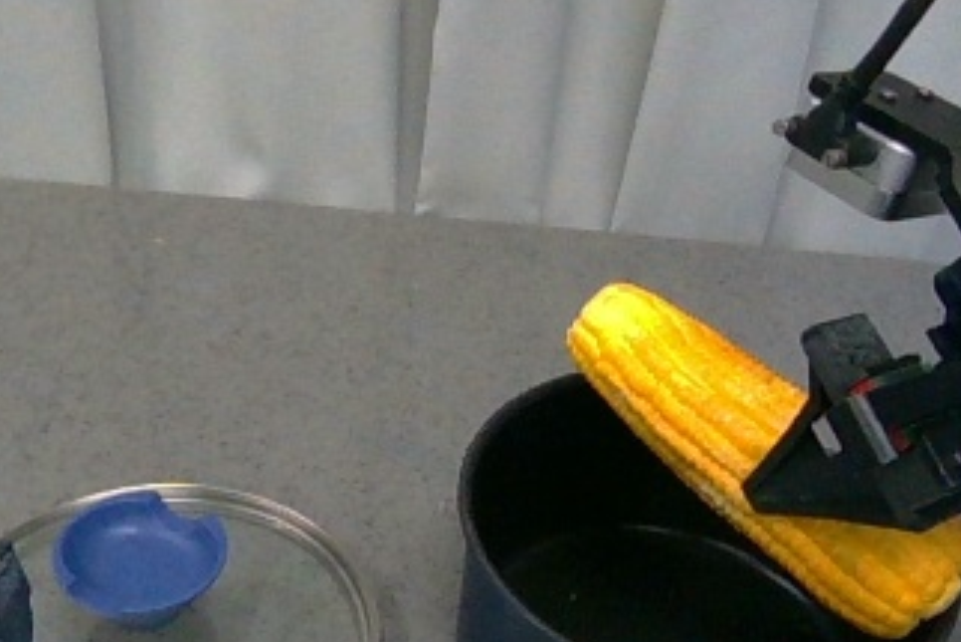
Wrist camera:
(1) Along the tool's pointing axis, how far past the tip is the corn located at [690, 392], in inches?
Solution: Roughly 10.0 in.
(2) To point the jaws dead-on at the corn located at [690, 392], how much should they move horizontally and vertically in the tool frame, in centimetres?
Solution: It's 8.2 cm right and 13.4 cm down.
